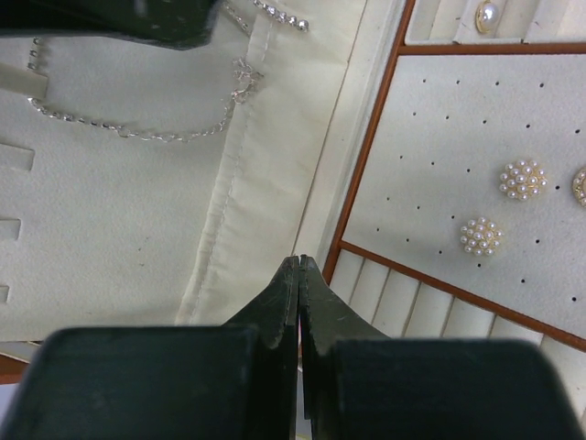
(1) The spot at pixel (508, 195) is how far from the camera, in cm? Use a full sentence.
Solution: The spot at pixel (508, 195) lies at roughly 12.4 cm from the camera.
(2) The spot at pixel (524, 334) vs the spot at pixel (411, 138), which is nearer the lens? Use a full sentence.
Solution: The nearer to the camera, of the spot at pixel (524, 334) and the spot at pixel (411, 138), is the spot at pixel (524, 334).
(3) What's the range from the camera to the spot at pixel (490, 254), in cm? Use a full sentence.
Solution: Looking through the camera, the spot at pixel (490, 254) is about 12.6 cm away.
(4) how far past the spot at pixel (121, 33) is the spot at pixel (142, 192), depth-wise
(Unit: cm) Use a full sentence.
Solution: Relative to the camera, the spot at pixel (142, 192) is deeper than the spot at pixel (121, 33) by 5.0 cm.
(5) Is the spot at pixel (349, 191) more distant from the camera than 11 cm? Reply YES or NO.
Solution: YES
